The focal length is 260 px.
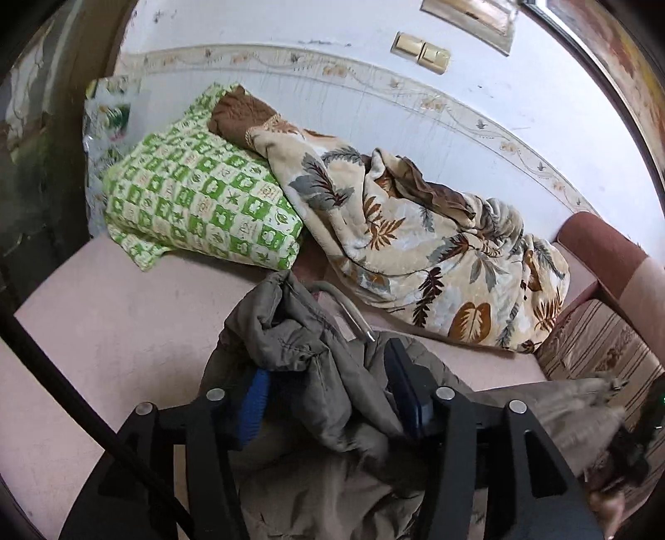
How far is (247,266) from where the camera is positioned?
570 mm

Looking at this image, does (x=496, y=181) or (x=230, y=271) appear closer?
(x=230, y=271)

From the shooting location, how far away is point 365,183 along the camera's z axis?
0.558 meters

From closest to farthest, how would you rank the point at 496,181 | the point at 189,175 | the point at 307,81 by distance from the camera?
the point at 189,175, the point at 307,81, the point at 496,181

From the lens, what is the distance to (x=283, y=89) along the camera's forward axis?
23.31 inches

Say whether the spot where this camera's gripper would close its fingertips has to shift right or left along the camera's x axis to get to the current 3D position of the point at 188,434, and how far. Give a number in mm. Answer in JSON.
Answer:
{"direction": "left", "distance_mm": 39}

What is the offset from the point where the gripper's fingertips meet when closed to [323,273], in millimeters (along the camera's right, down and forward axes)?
(-16, -42, 414)

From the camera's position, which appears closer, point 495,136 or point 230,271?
point 230,271

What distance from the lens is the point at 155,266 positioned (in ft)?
1.525

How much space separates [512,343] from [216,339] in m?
0.705

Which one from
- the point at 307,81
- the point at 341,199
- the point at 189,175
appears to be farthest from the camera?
the point at 307,81

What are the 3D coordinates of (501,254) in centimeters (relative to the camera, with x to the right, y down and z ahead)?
(51.4, -6.7, 64.2)

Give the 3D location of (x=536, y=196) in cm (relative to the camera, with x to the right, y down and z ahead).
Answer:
(76.4, -30.0, 68.6)

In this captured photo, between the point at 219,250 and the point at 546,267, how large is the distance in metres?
0.935

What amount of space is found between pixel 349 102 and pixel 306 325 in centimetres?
72.9

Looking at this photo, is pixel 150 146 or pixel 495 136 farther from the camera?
pixel 495 136

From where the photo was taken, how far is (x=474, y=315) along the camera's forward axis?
0.548 meters

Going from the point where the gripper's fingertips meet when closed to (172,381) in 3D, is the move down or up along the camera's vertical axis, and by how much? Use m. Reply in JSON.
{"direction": "down", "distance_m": 0.123}

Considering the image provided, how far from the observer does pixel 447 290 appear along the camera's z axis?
548 millimetres

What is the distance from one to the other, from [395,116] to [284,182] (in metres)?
0.443

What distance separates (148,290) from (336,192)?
0.440m

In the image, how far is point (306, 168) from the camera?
0.445m

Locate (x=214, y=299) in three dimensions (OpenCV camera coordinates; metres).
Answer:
(-0.228, 0.044, 0.465)

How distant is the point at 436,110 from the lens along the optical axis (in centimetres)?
59.6

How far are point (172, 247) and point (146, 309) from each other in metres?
0.160

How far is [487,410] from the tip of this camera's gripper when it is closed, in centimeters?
8.5

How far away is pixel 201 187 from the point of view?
40.9 cm
